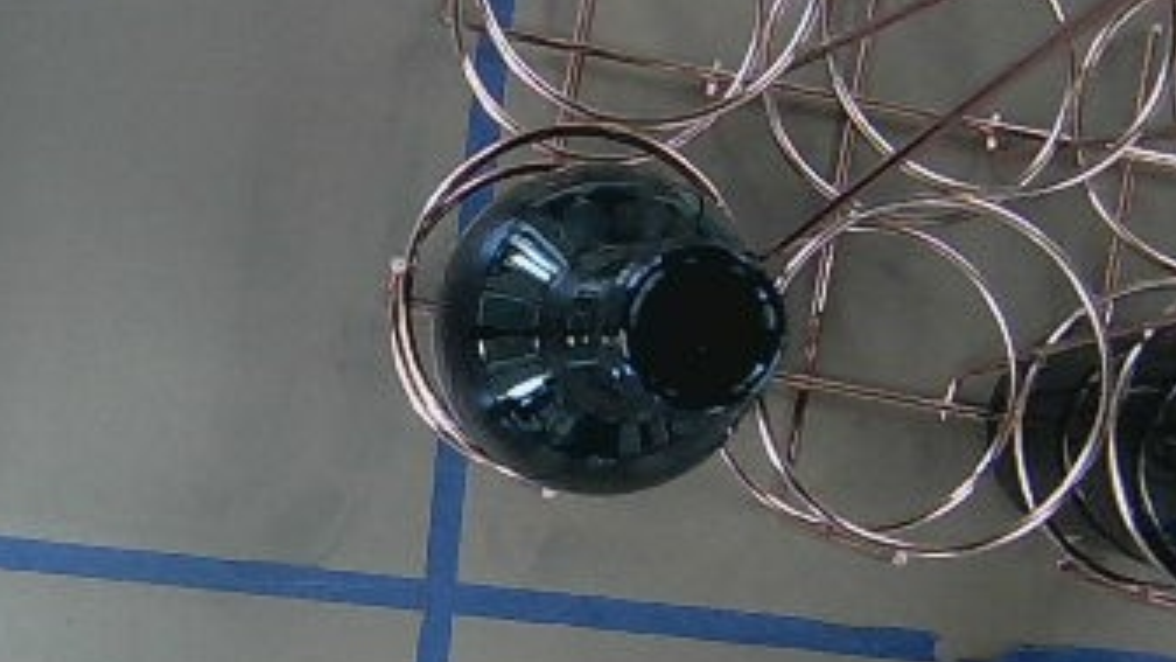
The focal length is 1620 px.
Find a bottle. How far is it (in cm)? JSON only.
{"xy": [607, 313], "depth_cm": 25.8}
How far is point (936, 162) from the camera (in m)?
0.501
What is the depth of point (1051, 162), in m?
0.498
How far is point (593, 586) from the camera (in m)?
0.499
